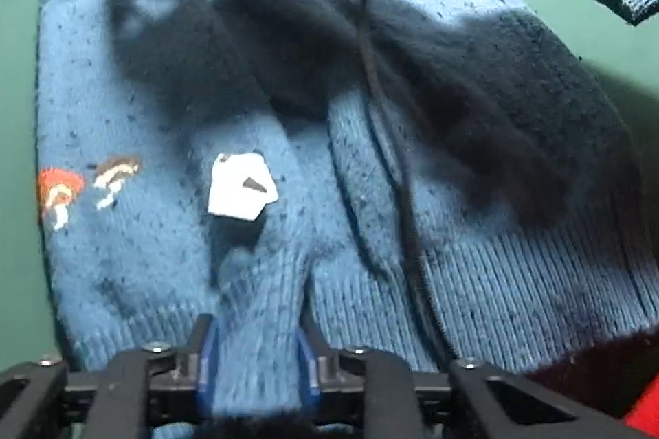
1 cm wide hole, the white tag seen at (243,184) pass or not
No.

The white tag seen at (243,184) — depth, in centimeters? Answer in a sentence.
The depth of the white tag seen at (243,184) is 19 cm.

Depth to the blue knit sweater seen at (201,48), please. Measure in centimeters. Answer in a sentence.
In this image, the depth of the blue knit sweater seen at (201,48) is roughly 25 cm.

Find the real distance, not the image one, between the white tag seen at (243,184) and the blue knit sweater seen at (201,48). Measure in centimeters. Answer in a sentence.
A string stretched from the white tag seen at (243,184) to the blue knit sweater seen at (201,48) would measure 10 cm.

